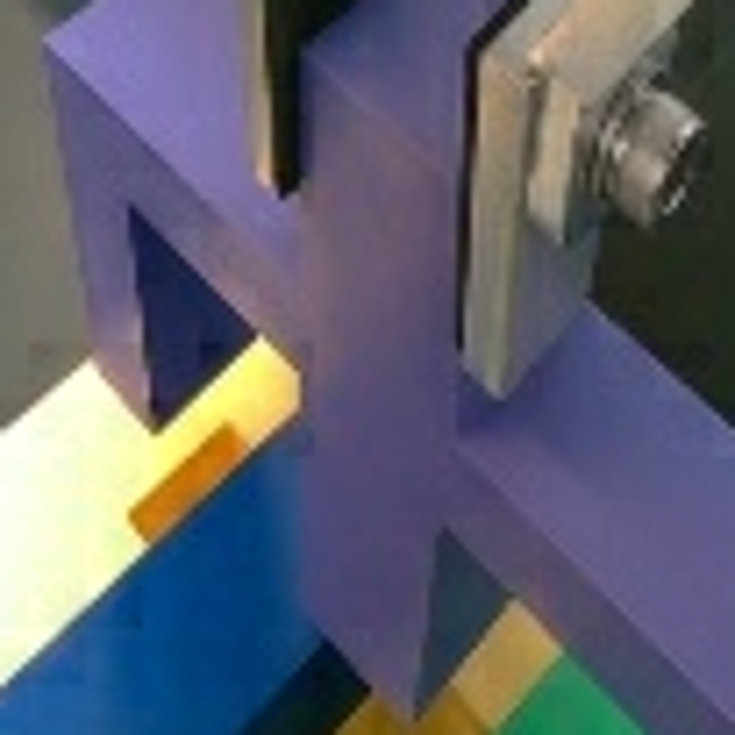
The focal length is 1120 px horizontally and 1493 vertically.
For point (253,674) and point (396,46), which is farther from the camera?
Point (253,674)
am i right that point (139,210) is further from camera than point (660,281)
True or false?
False
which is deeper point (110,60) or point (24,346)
Point (24,346)
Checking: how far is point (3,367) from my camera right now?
0.351 metres
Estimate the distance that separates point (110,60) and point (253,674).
0.090 metres
